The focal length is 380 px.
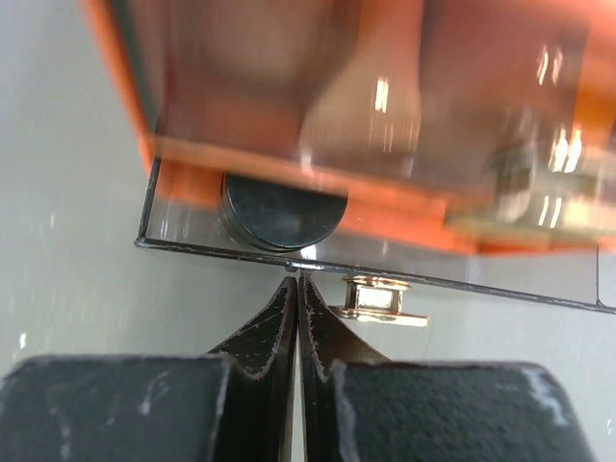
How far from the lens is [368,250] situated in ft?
0.615

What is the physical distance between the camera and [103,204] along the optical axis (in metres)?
0.153

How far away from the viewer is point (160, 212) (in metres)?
0.159

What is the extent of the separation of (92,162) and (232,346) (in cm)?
11.5

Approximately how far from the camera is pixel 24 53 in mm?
149

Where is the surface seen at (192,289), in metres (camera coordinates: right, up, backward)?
(-0.049, -0.023, -0.160)

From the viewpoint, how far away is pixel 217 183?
16.5 centimetres

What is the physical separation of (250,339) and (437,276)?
13.9cm

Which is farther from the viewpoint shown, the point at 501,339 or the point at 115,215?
the point at 501,339

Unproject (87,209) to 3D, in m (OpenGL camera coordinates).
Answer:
(-0.089, 0.010, -0.151)

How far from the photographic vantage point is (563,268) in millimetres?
227

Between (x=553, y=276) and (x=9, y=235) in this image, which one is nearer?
(x=9, y=235)

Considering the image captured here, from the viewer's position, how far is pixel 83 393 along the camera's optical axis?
0.104 ft

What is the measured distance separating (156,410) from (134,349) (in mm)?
137

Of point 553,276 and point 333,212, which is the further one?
point 553,276

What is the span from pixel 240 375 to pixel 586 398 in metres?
0.268

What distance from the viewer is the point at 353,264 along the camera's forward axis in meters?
0.184

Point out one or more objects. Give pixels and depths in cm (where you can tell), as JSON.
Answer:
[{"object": "gold handle", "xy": [385, 301]}, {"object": "black round disc", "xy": [281, 213], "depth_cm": 13.2}, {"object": "clear drawer", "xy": [193, 243]}]
